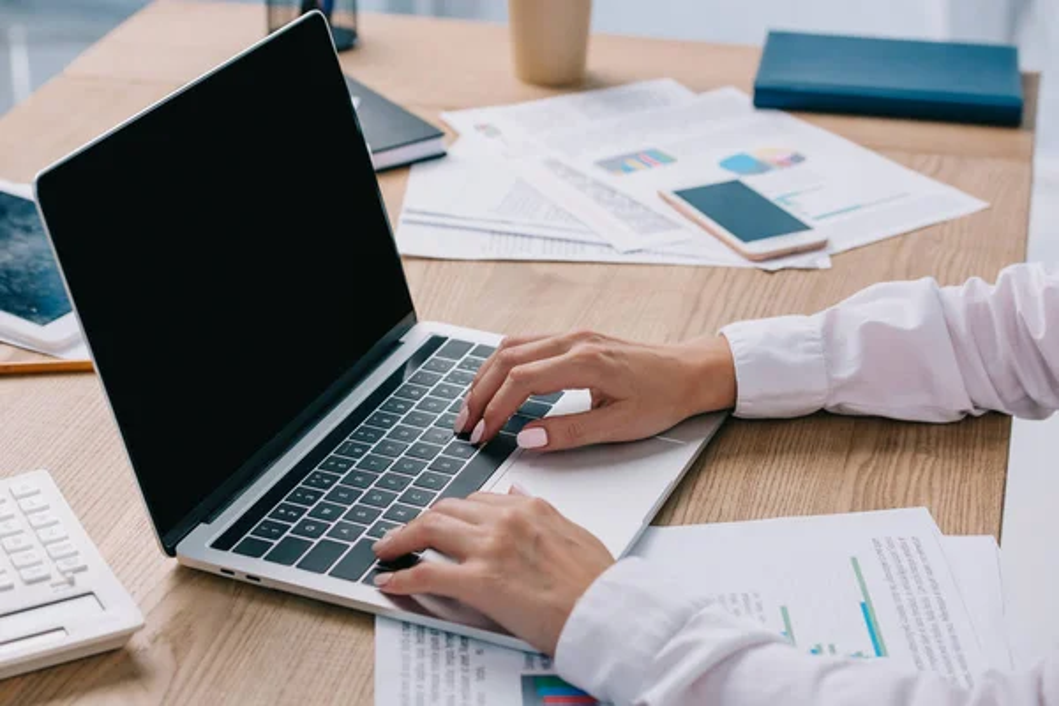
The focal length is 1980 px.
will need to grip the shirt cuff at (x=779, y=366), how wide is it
6 cm

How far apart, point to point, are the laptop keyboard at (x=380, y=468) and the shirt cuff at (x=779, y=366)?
26 cm

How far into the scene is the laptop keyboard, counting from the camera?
112 cm

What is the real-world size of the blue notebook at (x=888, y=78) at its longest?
22 cm

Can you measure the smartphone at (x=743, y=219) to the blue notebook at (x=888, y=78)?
30 cm

